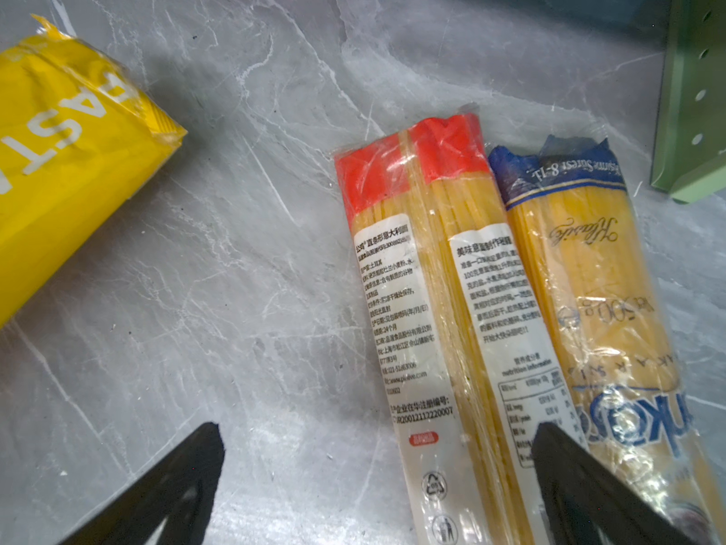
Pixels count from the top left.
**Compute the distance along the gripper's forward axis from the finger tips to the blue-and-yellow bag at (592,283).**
6.1 cm more.

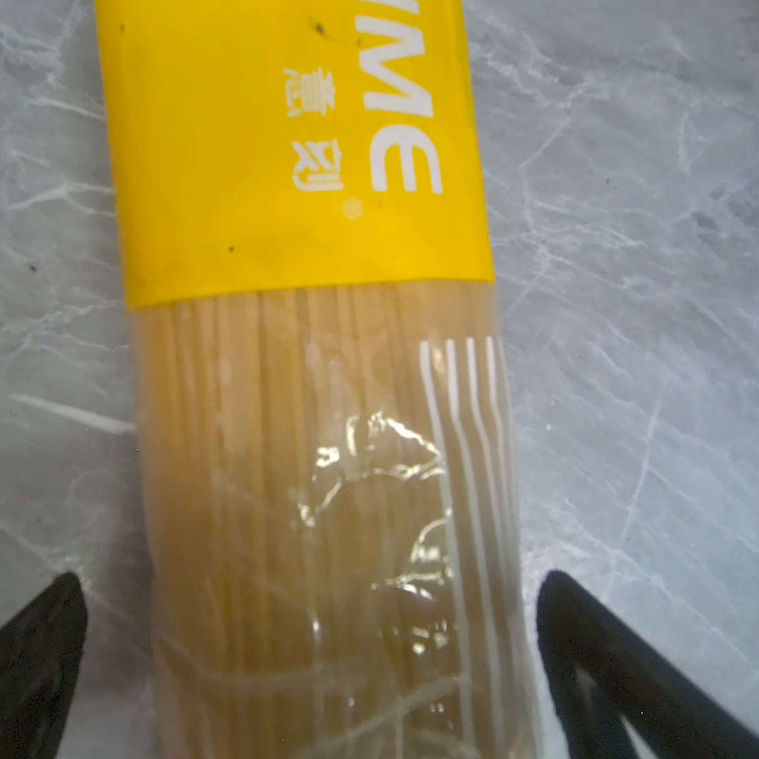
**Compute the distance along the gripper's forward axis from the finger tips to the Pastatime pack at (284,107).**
3.4 cm more.

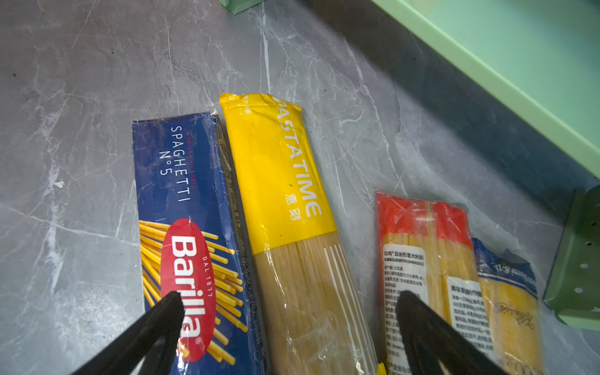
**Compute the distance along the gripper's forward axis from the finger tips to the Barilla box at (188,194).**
8.2 cm more.

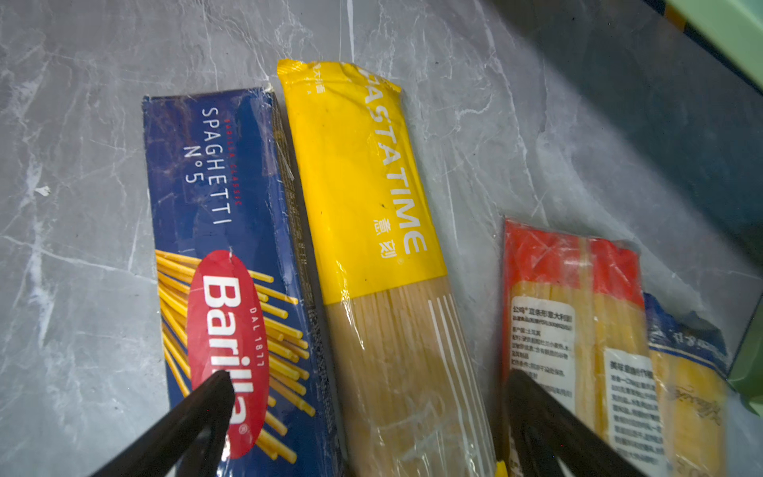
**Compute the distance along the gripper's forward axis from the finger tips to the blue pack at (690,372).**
4.3 cm more.

